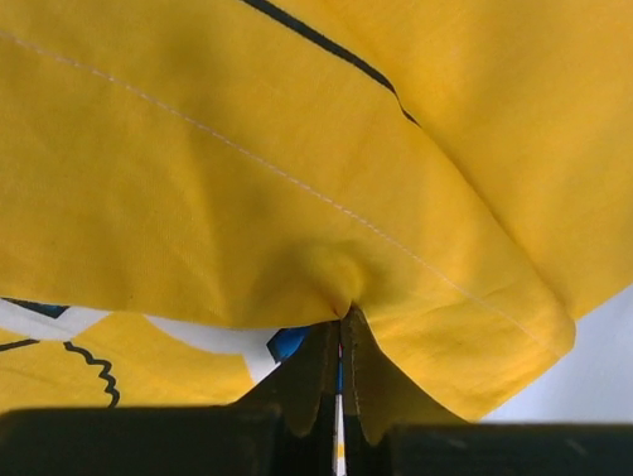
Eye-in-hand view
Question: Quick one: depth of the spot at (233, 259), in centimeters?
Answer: About 11.9 cm.

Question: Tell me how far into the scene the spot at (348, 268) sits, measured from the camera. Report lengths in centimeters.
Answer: About 13.1 cm.

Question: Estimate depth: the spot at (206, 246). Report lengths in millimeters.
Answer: About 116 mm.

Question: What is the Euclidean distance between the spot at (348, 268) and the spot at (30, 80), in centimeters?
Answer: About 8.1 cm.

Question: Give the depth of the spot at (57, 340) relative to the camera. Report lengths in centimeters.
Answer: About 11.9 cm.

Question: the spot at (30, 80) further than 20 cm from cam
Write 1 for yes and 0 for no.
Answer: 0

